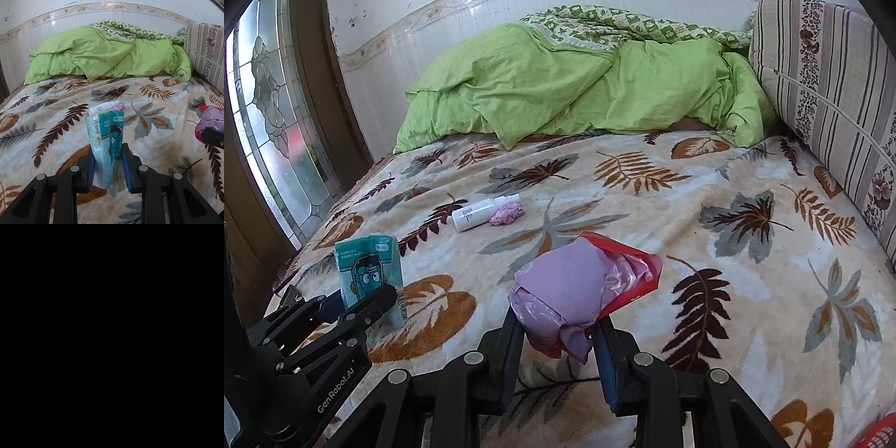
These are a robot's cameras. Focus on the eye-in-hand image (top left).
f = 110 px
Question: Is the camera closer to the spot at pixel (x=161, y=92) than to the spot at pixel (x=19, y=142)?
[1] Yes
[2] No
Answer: 2

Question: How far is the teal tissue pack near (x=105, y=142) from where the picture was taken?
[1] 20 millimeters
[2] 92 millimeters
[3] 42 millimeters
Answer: 2

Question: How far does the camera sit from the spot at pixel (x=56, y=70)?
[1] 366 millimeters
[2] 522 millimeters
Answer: 2

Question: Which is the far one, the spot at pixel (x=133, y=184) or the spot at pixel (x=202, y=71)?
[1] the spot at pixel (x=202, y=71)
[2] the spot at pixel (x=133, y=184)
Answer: 1

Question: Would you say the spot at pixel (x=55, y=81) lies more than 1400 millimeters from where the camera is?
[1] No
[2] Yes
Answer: 1

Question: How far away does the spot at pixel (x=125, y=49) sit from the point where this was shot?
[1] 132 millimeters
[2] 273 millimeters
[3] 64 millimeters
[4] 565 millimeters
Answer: 4

